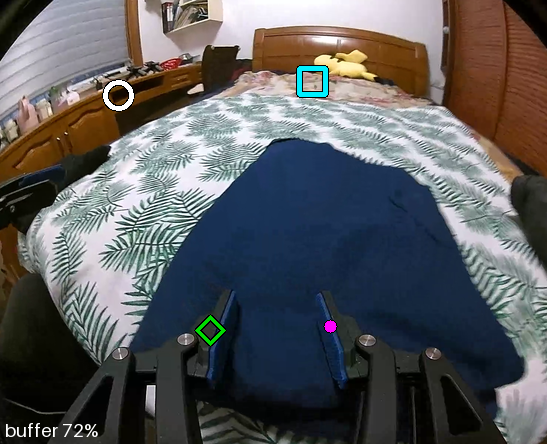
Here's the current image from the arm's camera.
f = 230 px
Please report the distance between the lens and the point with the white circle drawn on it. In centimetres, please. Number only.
103.1
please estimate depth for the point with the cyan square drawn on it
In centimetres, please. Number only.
123.1
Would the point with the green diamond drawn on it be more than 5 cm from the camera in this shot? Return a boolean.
True
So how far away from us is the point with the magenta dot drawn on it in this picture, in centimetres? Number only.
8.3
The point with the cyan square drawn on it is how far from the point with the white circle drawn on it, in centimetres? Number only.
123.2
